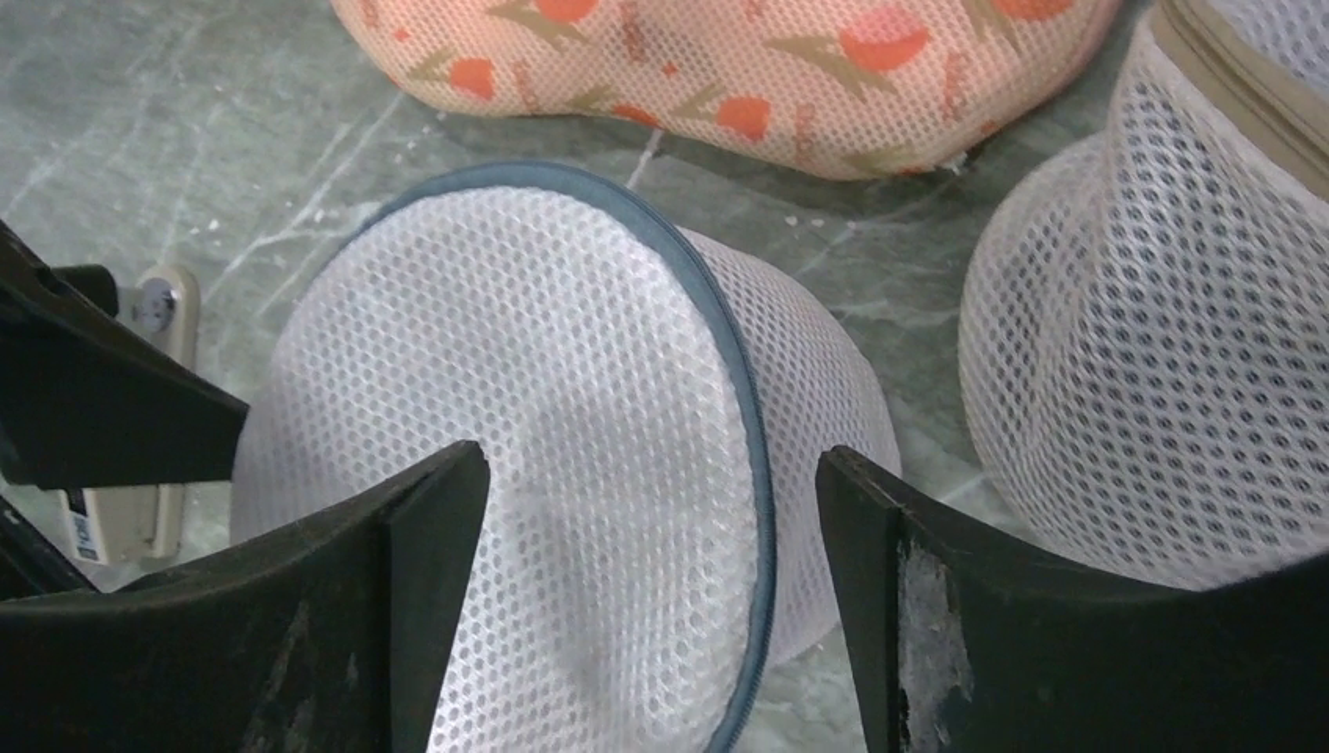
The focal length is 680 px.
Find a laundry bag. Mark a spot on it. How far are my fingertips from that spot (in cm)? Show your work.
Where the fingertips would meet: at (650, 459), depth ≈ 14.9 cm
Laundry bag: at (851, 90), depth ≈ 23.8 cm
Forward = object depth − fingertip depth = 23.8 − 14.9 = 8.9 cm
Right of the fingertips ≈ 6.7 cm
Down from the fingertips ≈ -11.8 cm
Straight-line distance = √(forward² + right² + down²) = √(8.9² + 6.7² + (-11.8)²) = 16.2 cm
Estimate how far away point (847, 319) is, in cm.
27.2
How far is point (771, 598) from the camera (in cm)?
14.4
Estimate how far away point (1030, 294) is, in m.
0.213
